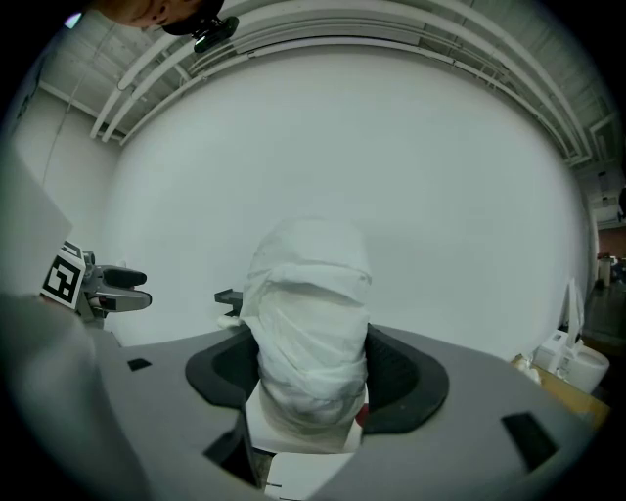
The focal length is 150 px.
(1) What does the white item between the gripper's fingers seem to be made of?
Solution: It seems to be made of thin, soft plastic or paper-like wrapping.
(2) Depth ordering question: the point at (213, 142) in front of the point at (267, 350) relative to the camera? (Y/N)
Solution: N
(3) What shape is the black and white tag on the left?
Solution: Roughly square
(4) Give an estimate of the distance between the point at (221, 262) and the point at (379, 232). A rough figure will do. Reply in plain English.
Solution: approx 50 cm
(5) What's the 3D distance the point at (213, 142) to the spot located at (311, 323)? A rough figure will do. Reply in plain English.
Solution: About 77 cm apart.
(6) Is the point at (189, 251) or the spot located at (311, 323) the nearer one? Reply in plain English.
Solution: The spot located at (311, 323) is in front.
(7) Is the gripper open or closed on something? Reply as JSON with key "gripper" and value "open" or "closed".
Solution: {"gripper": "closed"}
